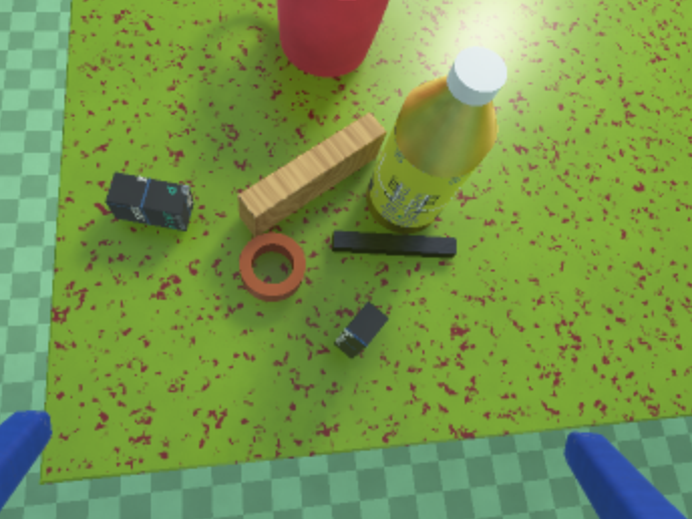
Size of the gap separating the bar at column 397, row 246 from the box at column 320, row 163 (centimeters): 3.4 cm
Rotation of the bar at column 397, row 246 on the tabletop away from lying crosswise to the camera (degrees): 0°
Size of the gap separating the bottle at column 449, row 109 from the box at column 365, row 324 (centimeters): 8.2 cm
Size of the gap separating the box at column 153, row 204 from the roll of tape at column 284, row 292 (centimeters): 5.0 cm
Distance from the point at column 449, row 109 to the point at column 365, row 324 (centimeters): 14.5 cm
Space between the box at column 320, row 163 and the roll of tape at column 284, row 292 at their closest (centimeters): 0.6 cm
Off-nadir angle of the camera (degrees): 21°
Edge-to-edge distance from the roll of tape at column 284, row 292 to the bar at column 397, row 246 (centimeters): 2.6 cm
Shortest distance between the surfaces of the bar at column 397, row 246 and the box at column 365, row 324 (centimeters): 5.5 cm
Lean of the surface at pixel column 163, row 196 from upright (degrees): 90°
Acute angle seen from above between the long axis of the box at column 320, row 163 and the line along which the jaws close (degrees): 40°
